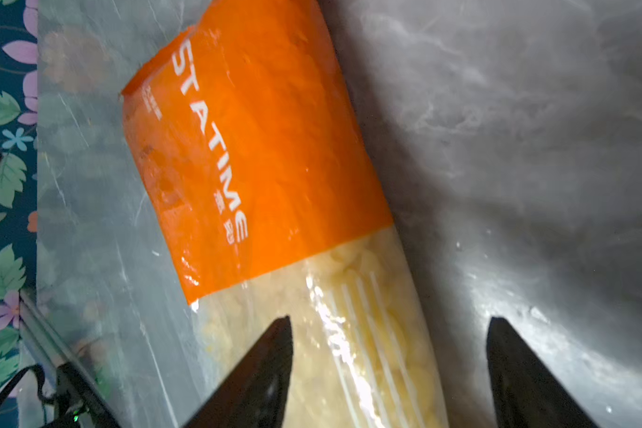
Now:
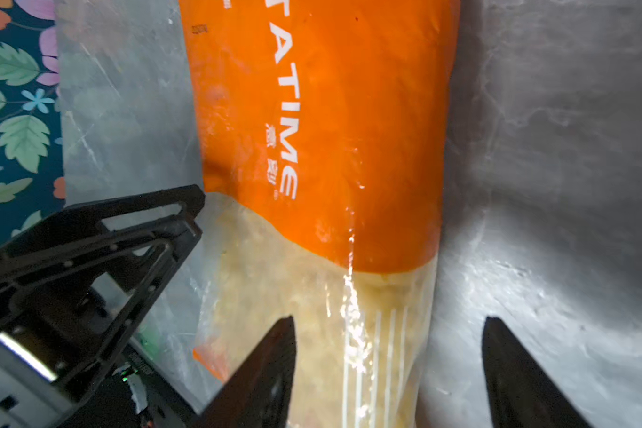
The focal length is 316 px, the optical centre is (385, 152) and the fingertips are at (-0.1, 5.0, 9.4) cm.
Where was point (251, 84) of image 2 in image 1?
[193, 168]
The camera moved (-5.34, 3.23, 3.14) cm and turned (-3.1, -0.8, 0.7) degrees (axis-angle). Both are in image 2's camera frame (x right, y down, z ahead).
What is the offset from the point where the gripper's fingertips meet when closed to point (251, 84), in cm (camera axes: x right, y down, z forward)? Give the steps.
In image 1: (193, 168)
Lens distortion: small
With the camera's turn undone = (193, 168) rotated by (3.1, 0.8, -0.7) degrees = (199, 153)
Shift in y = 153 - 84 = 69 px
Pixels from centre = 153 - 152 = 1 px
Depth = (focal length · move down - pixels from centre · move ahead) / shift = (316 · 3.23 - 1 · 3.14) / 69 = (1020.68 - 3.14) / 69 = 1017.54 / 69 = 14.7 cm
Right of the camera ≈ -6.3 cm
Down from the camera ≈ -3.0 cm
Offset = (right, down, depth) - fingertips = (-6.3, -3.0, 14.7) - (-0.1, 5.0, 9.4) = (-6.2, -8.0, 5.3) cm
Would the fingertips close on that exact spot? no
